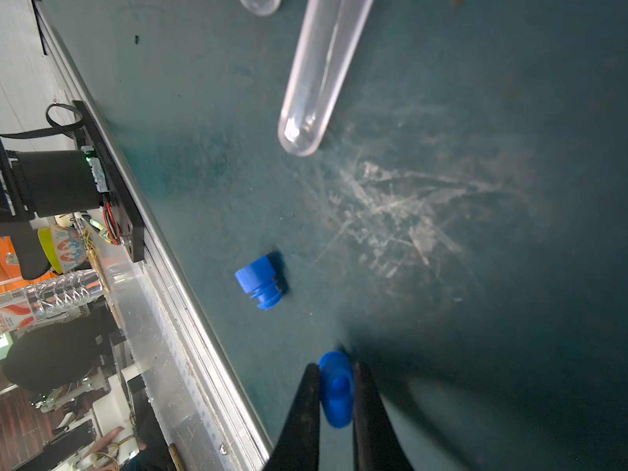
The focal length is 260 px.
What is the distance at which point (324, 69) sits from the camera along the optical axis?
0.08 m

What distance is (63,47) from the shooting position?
0.34 m

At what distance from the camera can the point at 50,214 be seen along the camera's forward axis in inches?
11.17

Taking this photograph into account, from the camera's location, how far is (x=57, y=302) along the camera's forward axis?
1.842 ft

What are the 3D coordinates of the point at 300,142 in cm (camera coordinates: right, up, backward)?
(-0.4, 2.9, -8.8)

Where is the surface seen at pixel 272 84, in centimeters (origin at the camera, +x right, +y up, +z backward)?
(-1.5, 5.1, -9.7)

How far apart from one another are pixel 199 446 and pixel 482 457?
14.14 inches

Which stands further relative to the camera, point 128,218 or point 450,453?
point 128,218

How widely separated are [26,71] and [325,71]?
612 mm

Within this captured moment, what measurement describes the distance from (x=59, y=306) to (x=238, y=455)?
0.55m

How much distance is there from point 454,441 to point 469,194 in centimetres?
7.0

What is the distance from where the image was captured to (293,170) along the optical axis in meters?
0.10

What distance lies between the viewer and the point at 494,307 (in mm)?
61

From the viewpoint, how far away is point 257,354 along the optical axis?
0.16 m

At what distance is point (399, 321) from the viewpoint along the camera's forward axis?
0.08 m

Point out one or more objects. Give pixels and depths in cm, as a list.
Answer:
- blue stopper (338, 403): 8.5 cm
- bench (478, 286): 6.2 cm
- loose stopper (258, 286): 11.5 cm

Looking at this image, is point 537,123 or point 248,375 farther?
point 248,375

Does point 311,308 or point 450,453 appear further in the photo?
point 311,308
